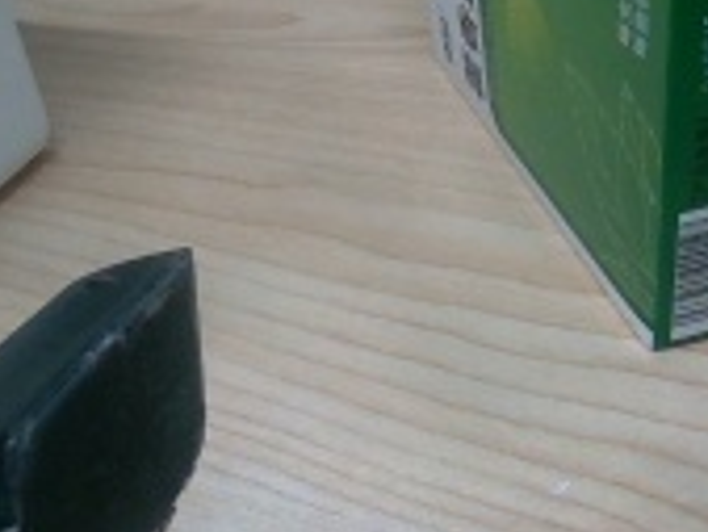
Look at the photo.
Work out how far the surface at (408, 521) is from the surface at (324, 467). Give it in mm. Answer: 19
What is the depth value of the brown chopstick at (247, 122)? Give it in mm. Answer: no brown chopstick in view
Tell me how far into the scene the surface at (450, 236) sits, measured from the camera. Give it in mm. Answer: 207
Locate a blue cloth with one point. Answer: can't see any blue cloth
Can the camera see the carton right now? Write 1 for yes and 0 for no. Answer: 1
